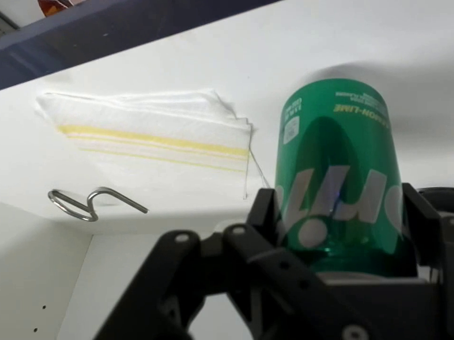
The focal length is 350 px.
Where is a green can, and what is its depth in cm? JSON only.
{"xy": [338, 176], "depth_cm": 13.3}
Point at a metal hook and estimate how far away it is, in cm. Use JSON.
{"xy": [54, 194], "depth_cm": 40.9}
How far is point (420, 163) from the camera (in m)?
0.27
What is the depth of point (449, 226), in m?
0.12
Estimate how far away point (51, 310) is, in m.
0.51
